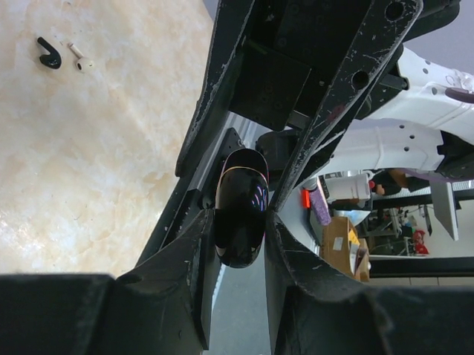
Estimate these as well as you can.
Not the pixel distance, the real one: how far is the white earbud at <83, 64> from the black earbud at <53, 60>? 36mm
